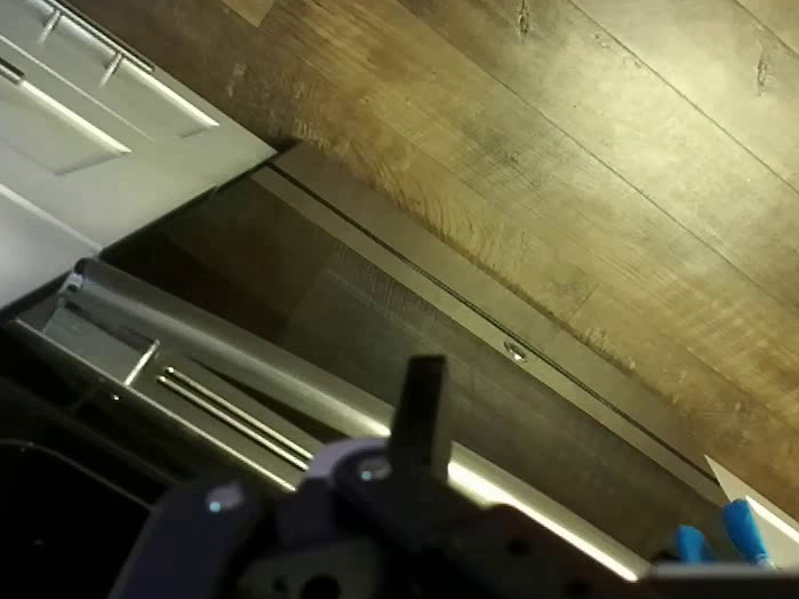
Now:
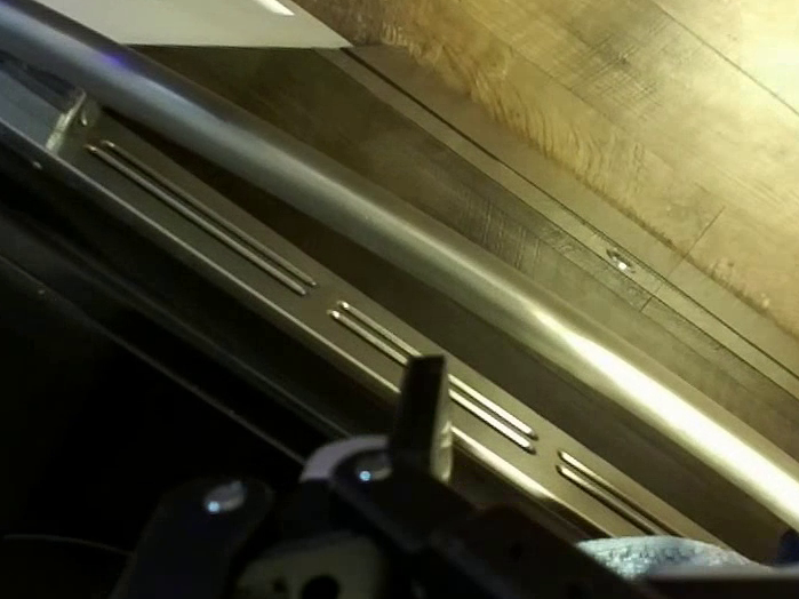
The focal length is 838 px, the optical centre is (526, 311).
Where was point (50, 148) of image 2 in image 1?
[128, 383]
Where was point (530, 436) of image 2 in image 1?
hidden
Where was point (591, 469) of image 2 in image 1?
hidden
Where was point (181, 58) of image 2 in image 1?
[166, 233]
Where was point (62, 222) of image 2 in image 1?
[158, 452]
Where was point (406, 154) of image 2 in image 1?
[342, 284]
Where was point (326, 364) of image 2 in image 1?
hidden
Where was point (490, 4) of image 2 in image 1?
[394, 105]
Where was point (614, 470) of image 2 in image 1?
hidden
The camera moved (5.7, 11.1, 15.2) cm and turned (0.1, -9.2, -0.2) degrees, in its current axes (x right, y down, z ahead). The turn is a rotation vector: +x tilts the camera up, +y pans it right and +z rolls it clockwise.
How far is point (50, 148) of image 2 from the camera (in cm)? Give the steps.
Match in image 1: (128, 383)
Lens distortion: small
Without the rotation = (128, 383) rotated by (-0.1, 9.2, 0.2) degrees = (282, 379)
Shift in x = 282 - 50 = 232 px
Pixels from centre = 282 - 526 = -244 px
Depth = (focal length * move right - pixels from centre * move ahead) / shift = (838 * 5.7 - (-244) * 15.2) / 232 = (4776.6 - (-3708.8)) / 232 = 8485.4 / 232 = 36.6 cm
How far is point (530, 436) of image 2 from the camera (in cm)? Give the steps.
Match in image 1: hidden, so can't triangulate
Depth ≈ 39.5 cm
